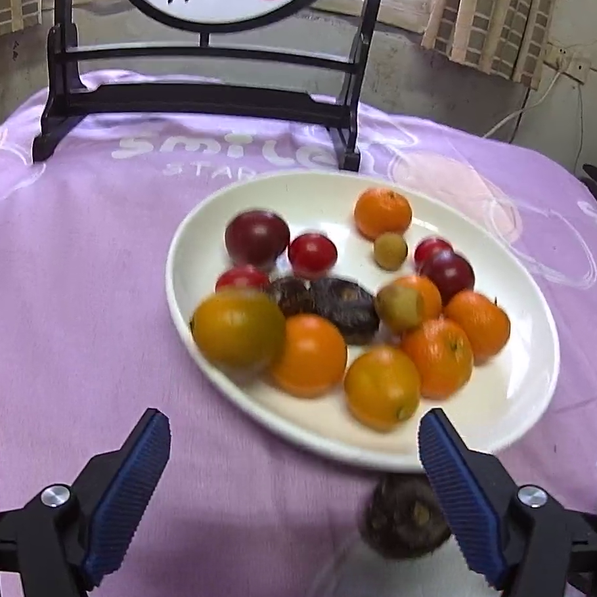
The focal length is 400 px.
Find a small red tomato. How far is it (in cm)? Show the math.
Pixel: (311, 255)
Opposite edges: (290, 262), (335, 246)
Apparent size = sqrt((335 - 290)^2 + (262 - 246)^2) = 48 px
Physical size: about 3.0 cm
Depth = focal length * physical size / apparent size = 400 * 3.0 / 48 = 25.0 cm
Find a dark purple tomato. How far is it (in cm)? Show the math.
Pixel: (257, 236)
Opposite edges: (224, 238), (289, 238)
Apparent size = 289 - 224 = 65 px
Physical size: about 4.0 cm
Depth = focal length * physical size / apparent size = 400 * 4.0 / 65 = 24.6 cm
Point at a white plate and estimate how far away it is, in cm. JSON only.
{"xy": [508, 394], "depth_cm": 21.6}
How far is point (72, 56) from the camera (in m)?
0.34
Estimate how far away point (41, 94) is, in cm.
46.1
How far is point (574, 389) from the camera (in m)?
0.24
